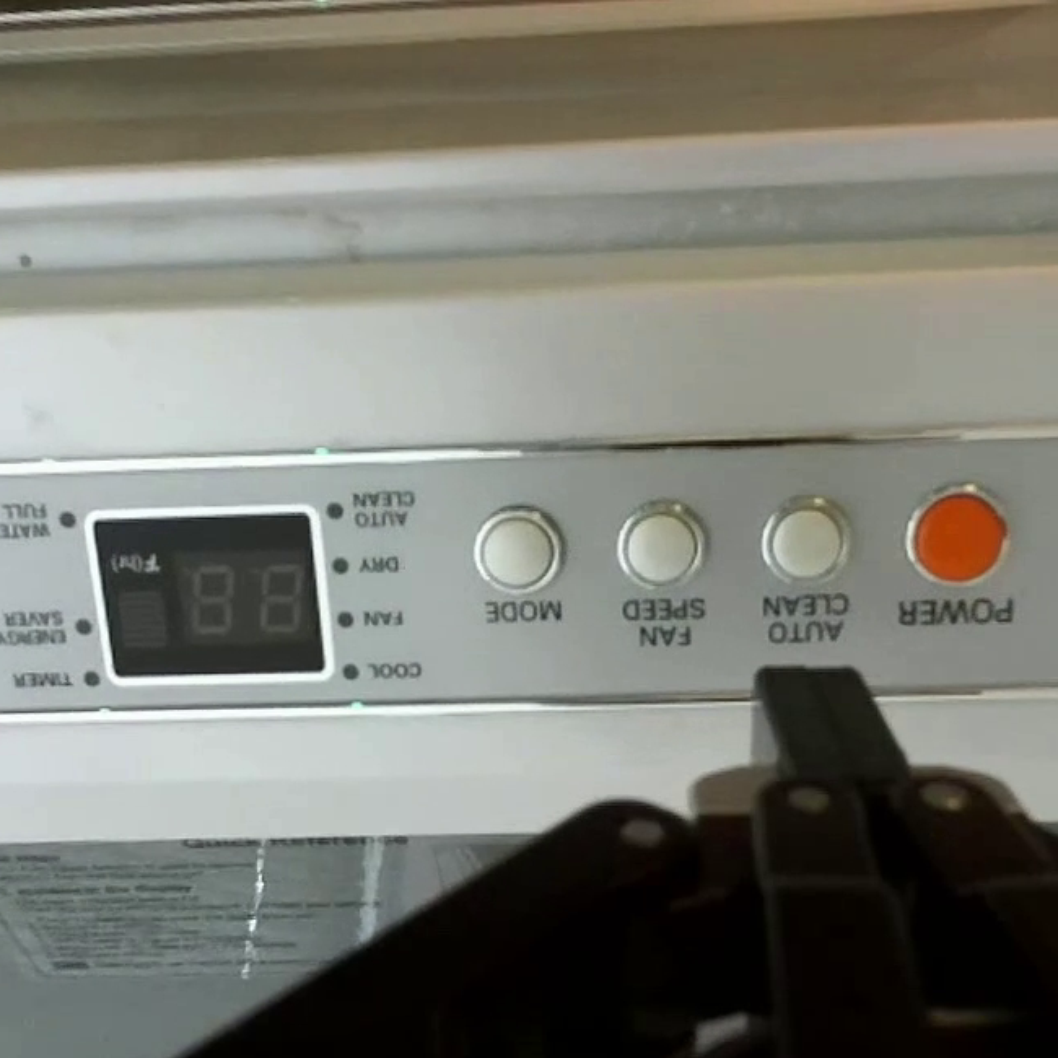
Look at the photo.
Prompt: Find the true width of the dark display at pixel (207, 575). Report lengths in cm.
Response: 4.0

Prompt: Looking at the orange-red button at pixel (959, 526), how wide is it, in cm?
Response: 1.7

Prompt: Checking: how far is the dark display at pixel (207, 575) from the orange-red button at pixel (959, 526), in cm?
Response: 13.6

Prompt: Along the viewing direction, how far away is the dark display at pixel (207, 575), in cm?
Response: 21.8

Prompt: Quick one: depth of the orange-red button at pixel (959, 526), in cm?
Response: 21.1

